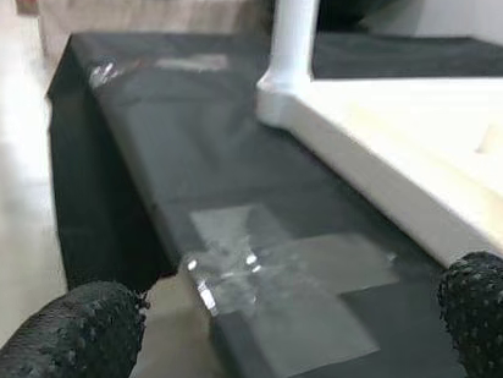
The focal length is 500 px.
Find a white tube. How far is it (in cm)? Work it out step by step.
Pixel: (287, 74)
Edge pixels: (272, 36), (313, 44)
Size in pixels = sqrt((313 - 272)**2 + (44 - 36)**2) = 42 px
Actual size ~ 3.8 cm
Depth = focal length * actual size / size in pixels = 500 * 3.8 / 42 = 45.2 cm
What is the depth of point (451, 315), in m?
0.099
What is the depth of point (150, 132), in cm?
43.9
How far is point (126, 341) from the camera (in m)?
0.095
